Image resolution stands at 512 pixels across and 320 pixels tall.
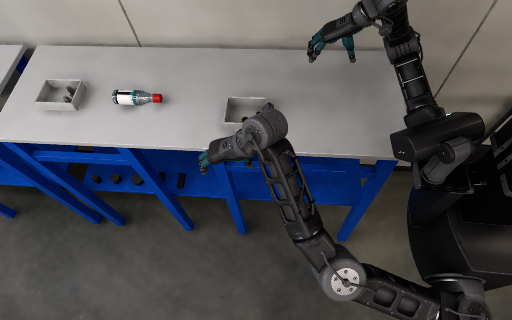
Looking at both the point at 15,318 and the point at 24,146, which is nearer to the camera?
the point at 24,146

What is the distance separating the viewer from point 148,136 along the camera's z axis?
1236mm

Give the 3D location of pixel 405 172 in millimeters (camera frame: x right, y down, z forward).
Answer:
(1049, 88, 2334)

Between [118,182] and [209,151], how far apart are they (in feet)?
4.057

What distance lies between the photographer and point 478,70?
58.27 inches

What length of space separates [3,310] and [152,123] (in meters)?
1.772

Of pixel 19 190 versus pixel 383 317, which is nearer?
pixel 383 317

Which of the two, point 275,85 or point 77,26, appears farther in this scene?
point 77,26

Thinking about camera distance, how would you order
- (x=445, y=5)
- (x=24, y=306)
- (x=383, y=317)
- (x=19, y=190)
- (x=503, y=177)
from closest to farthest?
(x=503, y=177) < (x=445, y=5) < (x=383, y=317) < (x=24, y=306) < (x=19, y=190)

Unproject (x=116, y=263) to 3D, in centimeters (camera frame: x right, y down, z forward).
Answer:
(-90.3, 67.0, 215.4)

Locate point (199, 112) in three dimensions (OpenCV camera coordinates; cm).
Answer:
(-21.6, -18.2, 127.5)

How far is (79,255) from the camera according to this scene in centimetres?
219.4

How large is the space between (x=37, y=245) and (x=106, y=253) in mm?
495

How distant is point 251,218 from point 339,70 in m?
1.236

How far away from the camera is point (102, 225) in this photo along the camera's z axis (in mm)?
2284

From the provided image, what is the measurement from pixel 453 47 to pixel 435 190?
97.1cm

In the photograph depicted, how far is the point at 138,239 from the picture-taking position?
2221 millimetres

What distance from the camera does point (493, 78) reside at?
1.514m

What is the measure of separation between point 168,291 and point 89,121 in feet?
4.042

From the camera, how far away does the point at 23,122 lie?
4.279ft

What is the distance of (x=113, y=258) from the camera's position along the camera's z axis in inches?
85.46

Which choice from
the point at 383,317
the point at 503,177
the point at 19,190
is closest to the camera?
the point at 503,177

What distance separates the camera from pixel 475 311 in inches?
29.00
